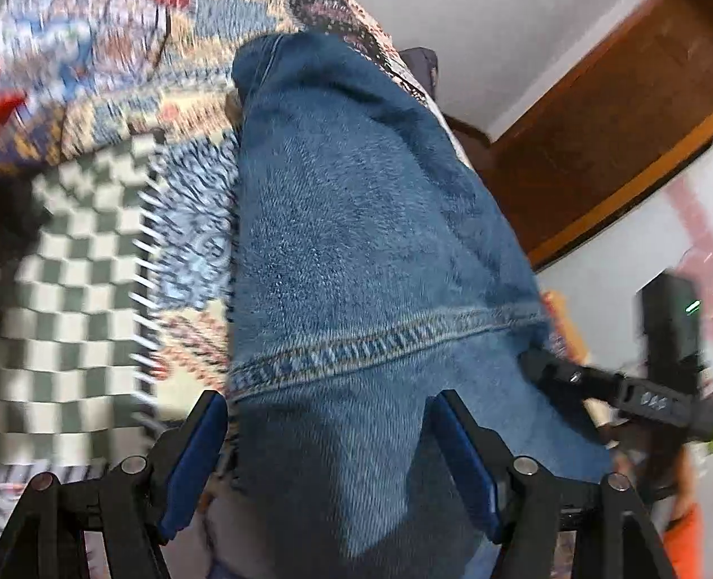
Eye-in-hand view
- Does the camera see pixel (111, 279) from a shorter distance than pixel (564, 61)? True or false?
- True
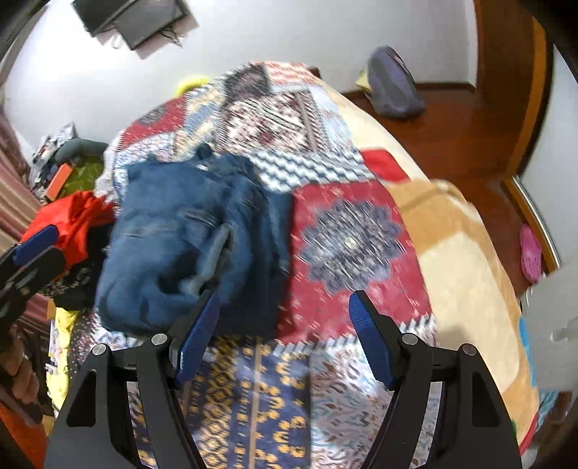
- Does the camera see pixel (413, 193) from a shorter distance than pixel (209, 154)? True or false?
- True
